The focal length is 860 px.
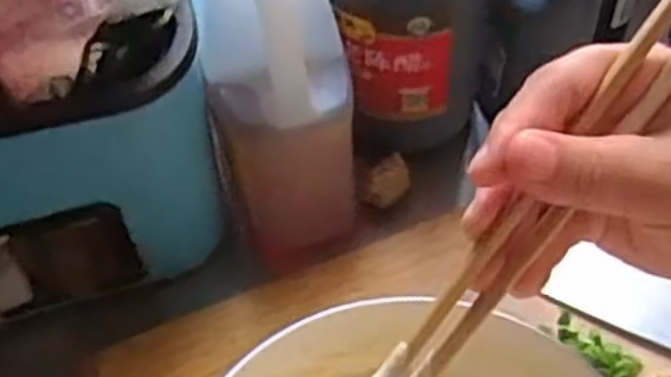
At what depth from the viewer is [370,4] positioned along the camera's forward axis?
1.799 ft

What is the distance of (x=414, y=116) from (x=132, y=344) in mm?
248

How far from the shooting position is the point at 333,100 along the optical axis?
526mm

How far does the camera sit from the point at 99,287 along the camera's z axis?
577 mm

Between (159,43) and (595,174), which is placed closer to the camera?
(595,174)

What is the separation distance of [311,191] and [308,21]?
112mm

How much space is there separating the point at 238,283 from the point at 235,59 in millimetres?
185

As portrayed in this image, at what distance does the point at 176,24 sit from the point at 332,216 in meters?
0.171

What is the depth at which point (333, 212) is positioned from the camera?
590 mm

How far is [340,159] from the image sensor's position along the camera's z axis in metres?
0.552

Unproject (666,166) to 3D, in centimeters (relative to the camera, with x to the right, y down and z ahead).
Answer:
(9.9, -0.7, 25.0)

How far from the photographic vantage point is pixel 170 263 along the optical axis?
0.598 m

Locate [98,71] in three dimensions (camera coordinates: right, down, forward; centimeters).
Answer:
(-12.0, -5.9, 46.5)

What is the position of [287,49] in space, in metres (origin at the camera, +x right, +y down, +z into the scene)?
(-0.026, -0.079, 0.503)

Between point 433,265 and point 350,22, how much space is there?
16.8 centimetres

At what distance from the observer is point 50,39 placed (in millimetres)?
469

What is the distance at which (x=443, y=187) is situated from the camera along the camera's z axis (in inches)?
27.09

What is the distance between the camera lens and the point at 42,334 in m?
0.579

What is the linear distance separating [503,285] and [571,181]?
0.140ft
